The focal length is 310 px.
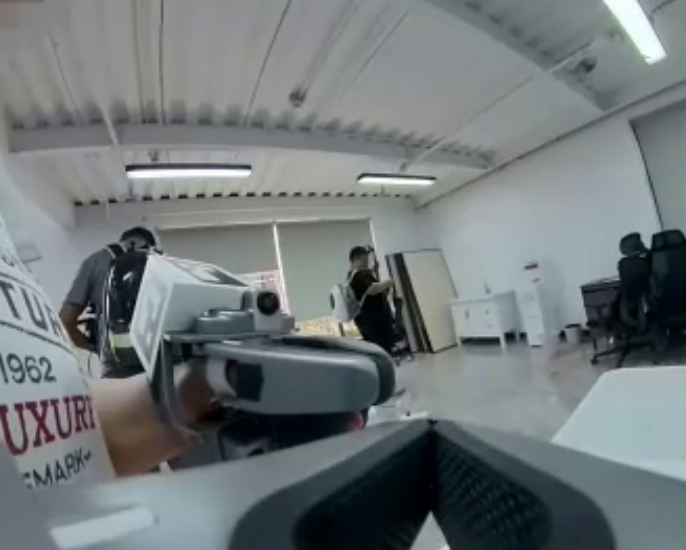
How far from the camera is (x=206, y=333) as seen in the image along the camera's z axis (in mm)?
196

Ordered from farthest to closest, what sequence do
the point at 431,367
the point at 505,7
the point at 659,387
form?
the point at 431,367 > the point at 505,7 > the point at 659,387

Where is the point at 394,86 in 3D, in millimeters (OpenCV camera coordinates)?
(373, -1651, 2502)

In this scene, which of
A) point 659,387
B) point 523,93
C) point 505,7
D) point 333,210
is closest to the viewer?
point 659,387

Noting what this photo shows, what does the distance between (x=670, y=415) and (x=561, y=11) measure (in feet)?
8.564

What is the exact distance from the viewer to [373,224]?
5464 mm

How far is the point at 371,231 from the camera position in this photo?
5577 millimetres

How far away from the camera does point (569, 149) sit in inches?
123.71

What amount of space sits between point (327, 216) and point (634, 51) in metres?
4.660

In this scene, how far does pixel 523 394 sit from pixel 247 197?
440.4 cm

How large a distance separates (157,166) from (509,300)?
459.9 cm

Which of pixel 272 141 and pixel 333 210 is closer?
pixel 272 141

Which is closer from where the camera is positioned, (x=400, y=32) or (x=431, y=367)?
(x=400, y=32)

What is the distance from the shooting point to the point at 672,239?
5.916ft

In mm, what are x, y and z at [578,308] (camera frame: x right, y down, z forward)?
(2993, 464, 3305)

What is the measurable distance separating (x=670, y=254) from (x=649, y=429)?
210.9cm

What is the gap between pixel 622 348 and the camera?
2056 mm

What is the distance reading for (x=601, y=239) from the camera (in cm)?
295.1

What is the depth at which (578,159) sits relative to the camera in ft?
10.057

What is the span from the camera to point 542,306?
3.469 meters

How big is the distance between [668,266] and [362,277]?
9.785 ft

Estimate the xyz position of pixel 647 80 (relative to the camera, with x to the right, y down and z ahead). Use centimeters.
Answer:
(305.8, -214.9, 197.6)

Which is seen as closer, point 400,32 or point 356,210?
point 400,32
